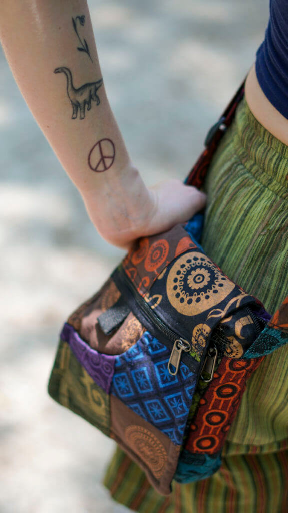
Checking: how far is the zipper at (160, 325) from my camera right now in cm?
77.6 centimetres
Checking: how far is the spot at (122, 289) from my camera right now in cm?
85.1 centimetres
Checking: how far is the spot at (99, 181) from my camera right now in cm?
76.7 centimetres
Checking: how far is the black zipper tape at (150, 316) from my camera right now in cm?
79.1 centimetres
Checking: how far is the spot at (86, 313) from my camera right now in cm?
90.2 centimetres
